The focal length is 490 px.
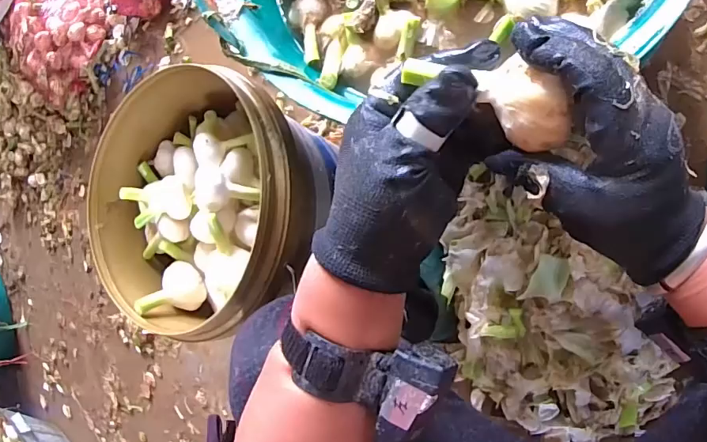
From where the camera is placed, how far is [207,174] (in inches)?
20.88

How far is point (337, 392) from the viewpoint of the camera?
273 mm

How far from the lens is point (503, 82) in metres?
0.231

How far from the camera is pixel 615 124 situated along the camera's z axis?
0.613ft

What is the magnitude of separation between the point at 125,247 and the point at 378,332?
468mm

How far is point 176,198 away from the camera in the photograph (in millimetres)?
568

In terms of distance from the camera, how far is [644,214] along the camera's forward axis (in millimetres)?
194

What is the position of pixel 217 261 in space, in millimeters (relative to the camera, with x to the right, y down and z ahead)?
(-155, 49, 541)

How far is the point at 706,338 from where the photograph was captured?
207 millimetres

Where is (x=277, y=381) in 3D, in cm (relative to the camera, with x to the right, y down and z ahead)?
(-5.0, 9.9, 29.0)

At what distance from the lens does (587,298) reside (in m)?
0.504

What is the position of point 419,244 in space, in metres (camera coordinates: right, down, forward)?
(0.036, 0.013, 0.269)

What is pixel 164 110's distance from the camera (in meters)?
0.591
